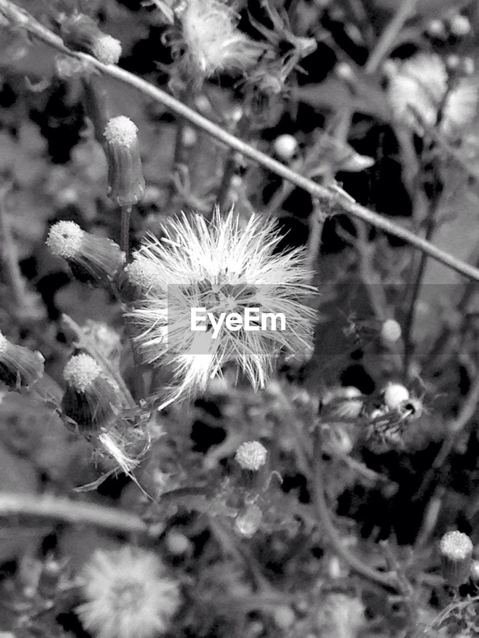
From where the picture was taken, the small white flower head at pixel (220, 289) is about 133 mm away.
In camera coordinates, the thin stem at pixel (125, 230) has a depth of 127 mm.
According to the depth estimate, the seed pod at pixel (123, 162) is 124 mm from the camera.
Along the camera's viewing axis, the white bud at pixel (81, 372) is 117 mm out.
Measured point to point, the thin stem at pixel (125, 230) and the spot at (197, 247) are 10 mm apart.
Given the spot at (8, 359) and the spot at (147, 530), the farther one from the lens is the spot at (147, 530).
